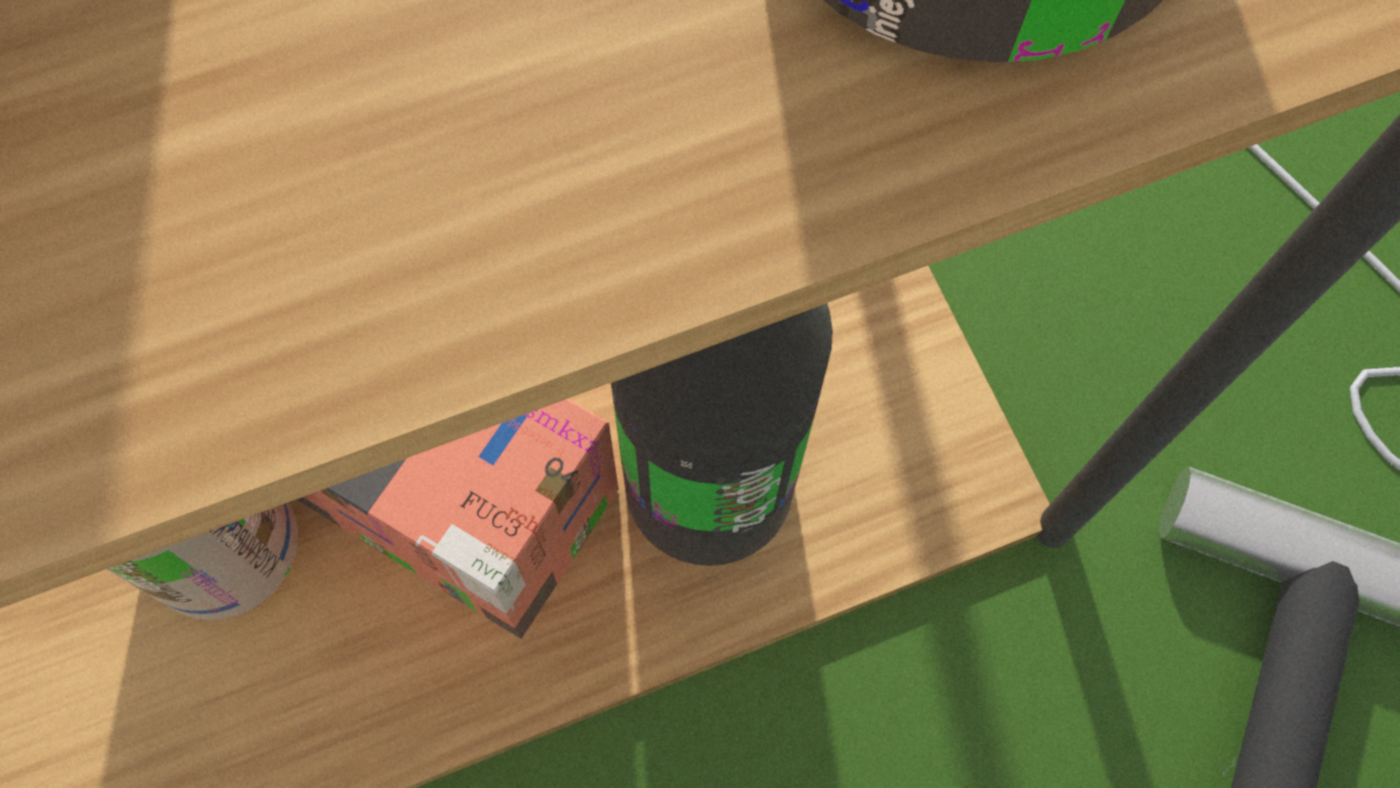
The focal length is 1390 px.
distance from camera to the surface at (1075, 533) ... 19 in
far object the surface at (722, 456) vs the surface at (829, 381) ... the surface at (829, 381)
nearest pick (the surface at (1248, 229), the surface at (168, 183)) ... the surface at (168, 183)
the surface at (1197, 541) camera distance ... 19 in
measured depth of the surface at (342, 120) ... 8 in
